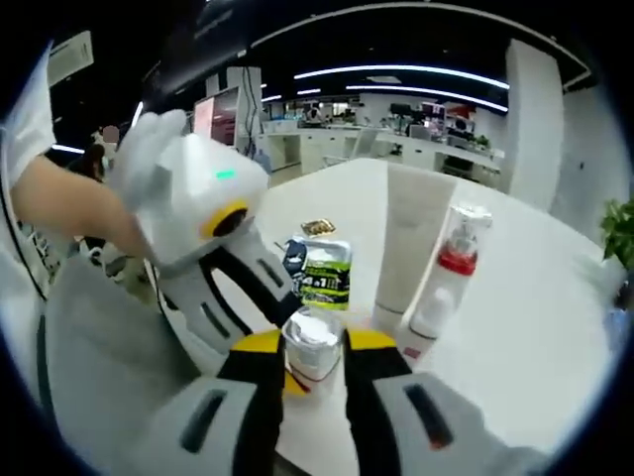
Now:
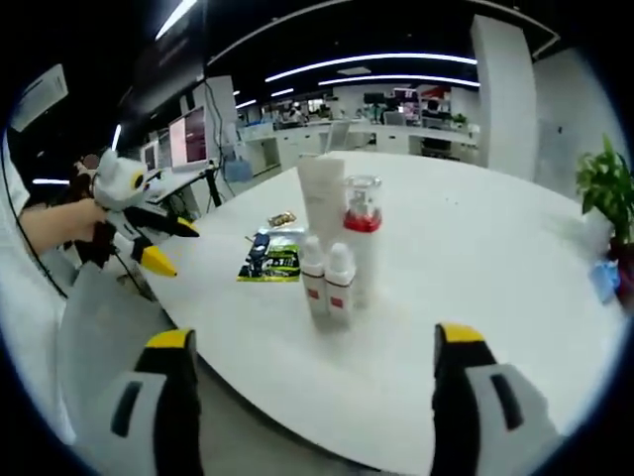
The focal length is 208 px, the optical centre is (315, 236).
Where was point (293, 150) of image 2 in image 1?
[316, 150]
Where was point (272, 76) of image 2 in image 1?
[302, 74]
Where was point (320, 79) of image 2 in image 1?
[348, 83]
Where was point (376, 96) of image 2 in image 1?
[403, 108]
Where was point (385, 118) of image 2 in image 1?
[411, 131]
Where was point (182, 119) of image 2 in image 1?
[211, 99]
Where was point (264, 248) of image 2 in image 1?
[300, 261]
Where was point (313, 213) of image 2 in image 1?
[397, 239]
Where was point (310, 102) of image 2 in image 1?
[335, 105]
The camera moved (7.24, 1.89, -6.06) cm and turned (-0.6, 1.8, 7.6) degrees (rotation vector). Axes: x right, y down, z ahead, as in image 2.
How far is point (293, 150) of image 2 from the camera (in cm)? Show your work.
Match in image 1: (316, 150)
Lens distortion: too large to triangulate
Depth by eye ≈ 277.0 cm
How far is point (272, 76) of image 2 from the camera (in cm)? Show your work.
Match in image 1: (302, 74)
Lens distortion: too large to triangulate
Depth by eye ≈ 401.6 cm
